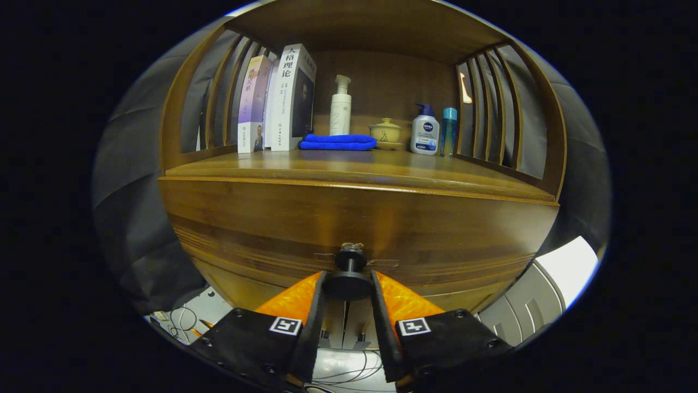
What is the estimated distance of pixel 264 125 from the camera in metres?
0.268

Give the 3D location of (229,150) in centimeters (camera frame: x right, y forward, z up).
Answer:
(-23.5, 26.7, 11.7)

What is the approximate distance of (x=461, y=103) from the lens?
34.4 centimetres

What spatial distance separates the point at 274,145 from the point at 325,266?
0.233 metres

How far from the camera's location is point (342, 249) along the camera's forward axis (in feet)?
0.453

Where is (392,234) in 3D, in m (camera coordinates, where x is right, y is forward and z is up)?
(0.030, 0.133, -0.027)

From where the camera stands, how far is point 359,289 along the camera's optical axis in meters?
0.119

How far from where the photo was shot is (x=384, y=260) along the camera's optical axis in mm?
144

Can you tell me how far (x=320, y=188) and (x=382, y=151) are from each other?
24.3cm

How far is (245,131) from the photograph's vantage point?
23.9 cm

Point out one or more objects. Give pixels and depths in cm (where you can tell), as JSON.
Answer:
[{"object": "tabletop", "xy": [349, 167]}, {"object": "drawer knob", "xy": [349, 275], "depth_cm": 11.7}]

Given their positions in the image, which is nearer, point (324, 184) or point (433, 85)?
point (324, 184)

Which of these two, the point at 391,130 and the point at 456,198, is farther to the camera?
the point at 391,130

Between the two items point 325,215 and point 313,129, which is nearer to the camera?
point 325,215

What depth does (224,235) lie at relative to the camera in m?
0.148

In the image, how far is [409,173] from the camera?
13.3 cm

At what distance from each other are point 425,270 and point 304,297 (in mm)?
113

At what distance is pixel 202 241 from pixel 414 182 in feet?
0.791
